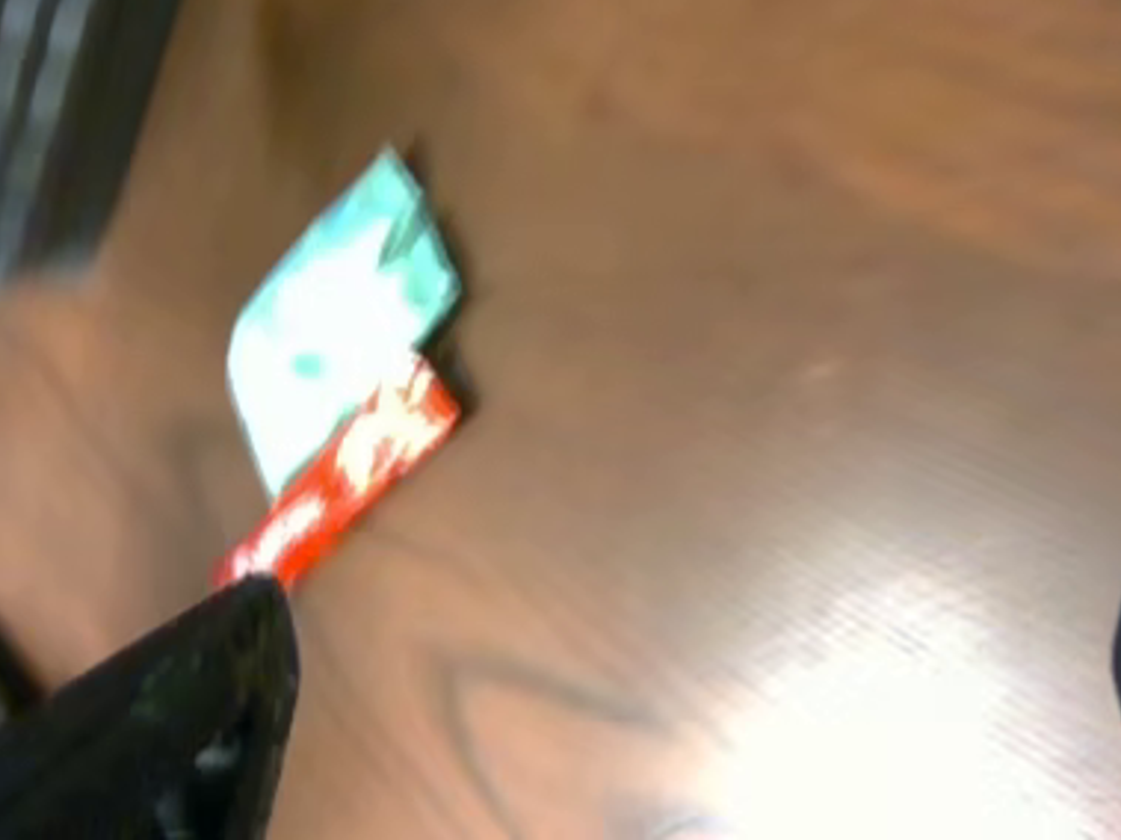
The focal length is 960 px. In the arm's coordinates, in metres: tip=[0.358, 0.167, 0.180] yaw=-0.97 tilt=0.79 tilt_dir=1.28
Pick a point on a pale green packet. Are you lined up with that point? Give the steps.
Pale green packet: at (359, 291)
Going straight down, the gripper lands at: (1074, 534)
Error right in the image ≈ -0.258 m
Error up in the image ≈ 0.083 m
Image right, in the arm's axes = (cos(yaw), sin(yaw)) = (cos(-0.97), sin(-0.97)) = (0.565, -0.825)
Image up, in the arm's axes = (-sin(yaw), cos(yaw)) = (0.825, 0.565)
Move = error right × image right + error up × image up = -0.258 × (0.565, -0.825) + 0.083 × (0.825, 0.565) = (-0.077, 0.260) m
Target = tip + move = (0.358, 0.167) + (-0.077, 0.260) = (0.281, 0.427) m
Distance to move = √((-0.077)² + 0.260²) = 0.271 m
Lined up (within 0.02 m)? 0.271 ≥ 0.02, so no
